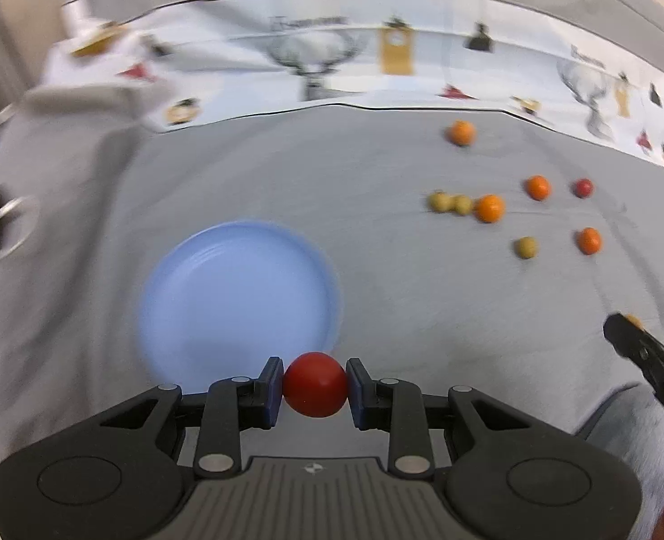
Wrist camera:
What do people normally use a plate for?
Serving or holding food
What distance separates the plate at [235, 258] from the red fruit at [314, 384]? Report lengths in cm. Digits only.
25.0
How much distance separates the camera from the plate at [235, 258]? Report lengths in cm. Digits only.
34.9
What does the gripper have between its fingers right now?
A small round red object, like a cherry tomato
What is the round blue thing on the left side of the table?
A plate
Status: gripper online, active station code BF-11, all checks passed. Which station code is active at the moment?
The active station code is BF-11.
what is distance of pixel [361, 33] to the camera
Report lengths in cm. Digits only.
49.1
